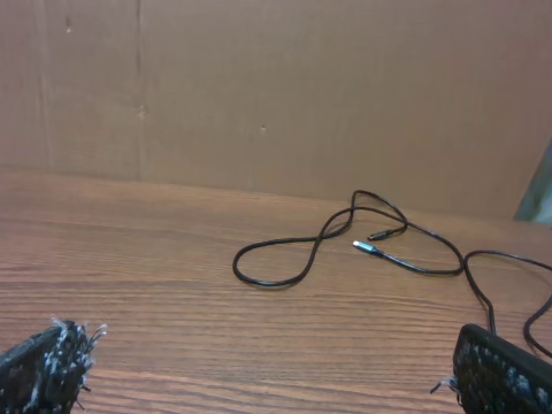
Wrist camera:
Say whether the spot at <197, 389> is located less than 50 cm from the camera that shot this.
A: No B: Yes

B

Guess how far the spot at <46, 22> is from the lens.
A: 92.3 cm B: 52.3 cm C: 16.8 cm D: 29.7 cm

B

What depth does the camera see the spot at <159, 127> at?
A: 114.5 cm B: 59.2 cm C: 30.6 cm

B

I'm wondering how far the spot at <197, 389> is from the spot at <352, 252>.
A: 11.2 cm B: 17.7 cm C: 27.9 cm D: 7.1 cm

C

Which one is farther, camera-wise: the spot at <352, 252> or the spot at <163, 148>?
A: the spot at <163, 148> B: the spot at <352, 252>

A

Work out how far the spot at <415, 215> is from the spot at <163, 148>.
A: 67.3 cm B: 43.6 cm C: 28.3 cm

B

